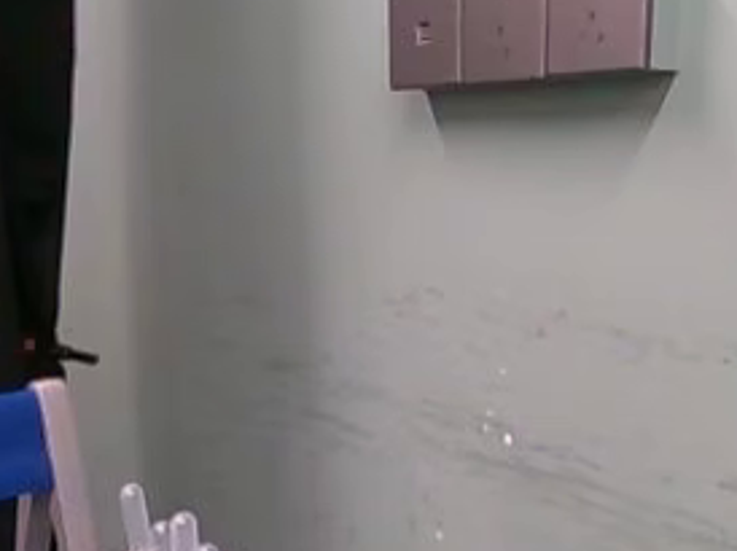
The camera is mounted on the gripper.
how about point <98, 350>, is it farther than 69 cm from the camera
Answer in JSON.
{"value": true}
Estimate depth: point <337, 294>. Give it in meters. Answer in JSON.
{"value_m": 1.07}
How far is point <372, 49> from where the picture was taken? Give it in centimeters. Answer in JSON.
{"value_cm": 100}
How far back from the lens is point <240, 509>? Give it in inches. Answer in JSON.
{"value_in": 49}
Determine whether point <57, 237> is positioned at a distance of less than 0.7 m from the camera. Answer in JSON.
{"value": false}
